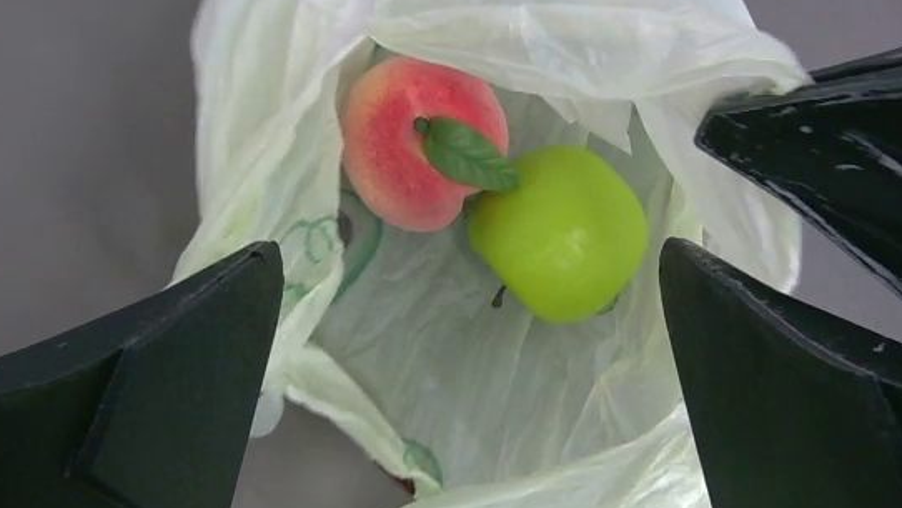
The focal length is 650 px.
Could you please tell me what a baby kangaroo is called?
A joey

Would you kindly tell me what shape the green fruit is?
The green fruit is roughly round.

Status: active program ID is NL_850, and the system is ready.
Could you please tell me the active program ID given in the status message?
The active program ID is NL_850.

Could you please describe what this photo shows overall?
The photo looks down into an open, thin whitish plastic bag containing two pieces of fruit that look artificial. Dark gripper parts come in from the left and right edges, and a plain grey surface is visible around the bag.

Please tell me the depth of the green apple at (564,239) as seen from the camera. Report lengths in inches.
10.5

To grasp the green apple at (564,239), what opening width is needed (inches)?
2.7

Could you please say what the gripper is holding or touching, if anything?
The black gripper part at the upper right appears to be touching the edge of the plastic bag.

